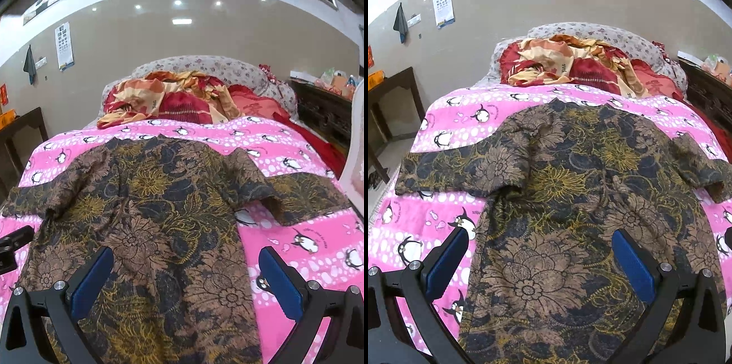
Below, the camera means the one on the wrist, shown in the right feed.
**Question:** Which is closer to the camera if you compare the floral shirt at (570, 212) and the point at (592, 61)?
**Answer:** The floral shirt at (570, 212)

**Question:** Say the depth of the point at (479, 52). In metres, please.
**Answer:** 0.993 m

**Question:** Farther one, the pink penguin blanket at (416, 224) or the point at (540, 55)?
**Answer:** The point at (540, 55)

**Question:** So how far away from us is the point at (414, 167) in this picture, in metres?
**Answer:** 0.291 m

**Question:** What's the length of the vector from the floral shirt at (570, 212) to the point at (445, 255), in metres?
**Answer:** 0.196 m

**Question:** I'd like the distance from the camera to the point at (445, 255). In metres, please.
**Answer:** 0.073 m

